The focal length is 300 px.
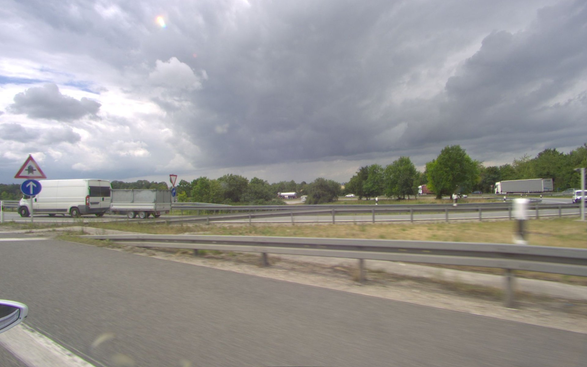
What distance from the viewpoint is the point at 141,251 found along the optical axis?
752cm

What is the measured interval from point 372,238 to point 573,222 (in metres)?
12.5

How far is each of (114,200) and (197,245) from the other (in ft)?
55.6

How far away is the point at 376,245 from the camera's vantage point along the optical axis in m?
9.00

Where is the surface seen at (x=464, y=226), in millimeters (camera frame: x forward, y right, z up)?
(13199, 7567, -1837)

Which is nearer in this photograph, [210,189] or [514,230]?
[514,230]

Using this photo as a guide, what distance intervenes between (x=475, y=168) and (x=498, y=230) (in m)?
72.0

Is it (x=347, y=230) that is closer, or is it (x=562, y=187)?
(x=347, y=230)

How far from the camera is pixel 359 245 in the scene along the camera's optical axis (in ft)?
29.6

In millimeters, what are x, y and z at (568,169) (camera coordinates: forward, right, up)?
(76315, 69966, 3276)

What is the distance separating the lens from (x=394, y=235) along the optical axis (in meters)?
10.6

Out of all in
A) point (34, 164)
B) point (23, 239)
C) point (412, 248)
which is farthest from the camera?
point (34, 164)

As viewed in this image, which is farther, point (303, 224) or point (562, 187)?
point (562, 187)

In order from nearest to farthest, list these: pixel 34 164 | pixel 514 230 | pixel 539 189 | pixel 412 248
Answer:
1. pixel 412 248
2. pixel 514 230
3. pixel 34 164
4. pixel 539 189

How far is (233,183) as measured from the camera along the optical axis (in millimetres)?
79900

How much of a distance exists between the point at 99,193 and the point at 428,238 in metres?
19.4

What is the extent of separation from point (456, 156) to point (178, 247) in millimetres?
71207

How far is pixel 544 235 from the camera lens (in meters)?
11.1

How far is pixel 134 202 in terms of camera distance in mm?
18636

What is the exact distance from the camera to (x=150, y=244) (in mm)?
7669

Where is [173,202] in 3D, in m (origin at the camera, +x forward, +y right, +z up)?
(19.41, -7.76, -1.17)

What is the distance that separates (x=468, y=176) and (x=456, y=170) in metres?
2.68

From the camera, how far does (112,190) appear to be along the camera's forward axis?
2071 centimetres
